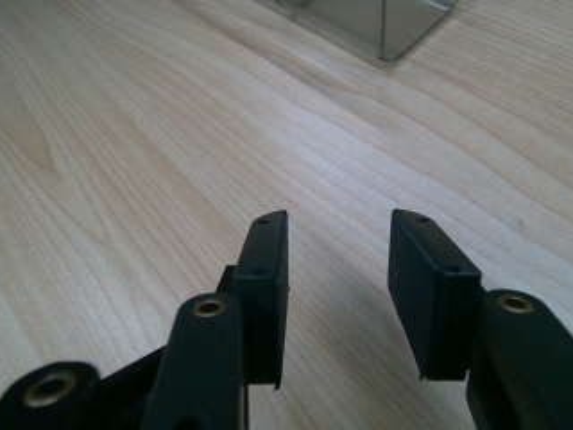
Seen from the camera, point [90, 278] lies at a depth of 14.1 cm.
Seen from the camera, point [273, 248] lies at a depth of 7.9 cm.
Seen from the camera, point [400, 375] lies at a depth of 10.8 cm.
Seen from the camera, point [307, 153] lies at a depth of 15.0 cm.
Seen from the camera, point [532, 194] lies at a depth of 12.6 cm.
